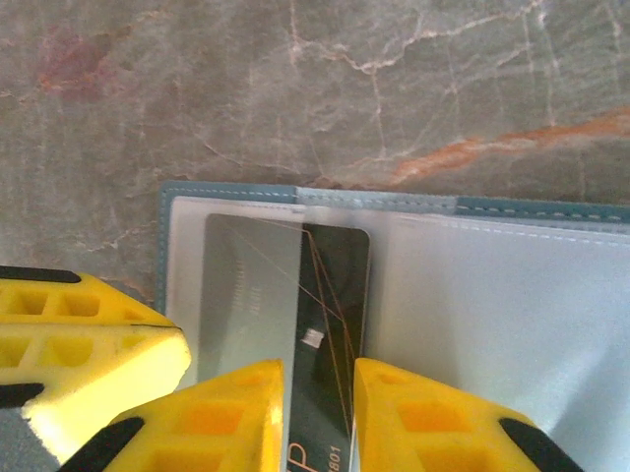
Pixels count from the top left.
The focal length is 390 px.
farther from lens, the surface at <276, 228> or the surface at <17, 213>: surface at <17, 213>
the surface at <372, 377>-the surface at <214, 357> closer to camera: surface at <372, 377>
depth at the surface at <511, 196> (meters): 0.085
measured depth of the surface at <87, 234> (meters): 0.170
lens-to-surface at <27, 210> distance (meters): 0.199
